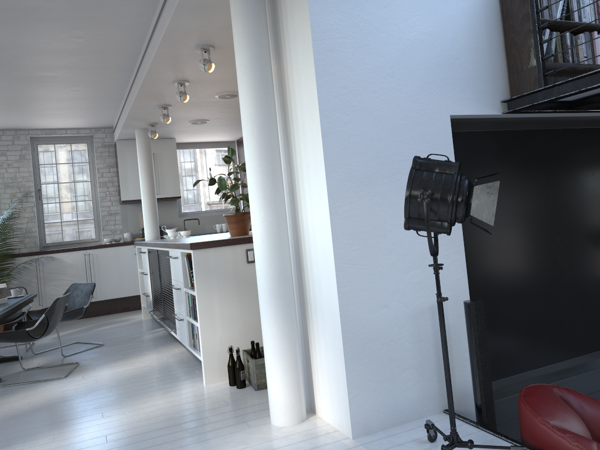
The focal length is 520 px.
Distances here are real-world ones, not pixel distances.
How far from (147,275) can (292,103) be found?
4623mm

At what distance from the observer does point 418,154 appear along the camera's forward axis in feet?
11.0

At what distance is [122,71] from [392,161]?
4316 millimetres

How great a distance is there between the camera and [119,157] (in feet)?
29.9

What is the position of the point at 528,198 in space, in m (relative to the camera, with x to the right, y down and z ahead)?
(1.70, -0.04, 3.87)

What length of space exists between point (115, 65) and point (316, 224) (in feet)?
13.2

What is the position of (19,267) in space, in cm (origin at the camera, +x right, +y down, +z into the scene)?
(-432, 97, 799)

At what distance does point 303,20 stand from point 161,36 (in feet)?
6.20

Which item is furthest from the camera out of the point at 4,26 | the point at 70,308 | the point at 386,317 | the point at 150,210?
the point at 150,210

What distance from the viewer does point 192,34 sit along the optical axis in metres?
4.53

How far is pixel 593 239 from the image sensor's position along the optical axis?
162 inches

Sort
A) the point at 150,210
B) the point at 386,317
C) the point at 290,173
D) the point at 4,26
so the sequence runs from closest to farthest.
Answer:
the point at 386,317, the point at 290,173, the point at 4,26, the point at 150,210

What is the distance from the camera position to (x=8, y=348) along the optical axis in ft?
22.3

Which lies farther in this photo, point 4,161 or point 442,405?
point 4,161

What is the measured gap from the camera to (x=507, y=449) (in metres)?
2.50

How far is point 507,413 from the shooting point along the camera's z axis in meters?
3.56

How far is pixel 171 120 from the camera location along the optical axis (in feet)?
26.1

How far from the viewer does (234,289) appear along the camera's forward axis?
4502 millimetres

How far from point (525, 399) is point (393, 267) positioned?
3.39 feet

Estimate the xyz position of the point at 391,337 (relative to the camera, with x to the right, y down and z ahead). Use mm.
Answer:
(557, 817, 3176)

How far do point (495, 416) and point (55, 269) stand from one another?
7423 millimetres

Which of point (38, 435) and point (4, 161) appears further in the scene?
point (4, 161)

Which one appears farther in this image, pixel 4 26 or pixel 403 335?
pixel 4 26
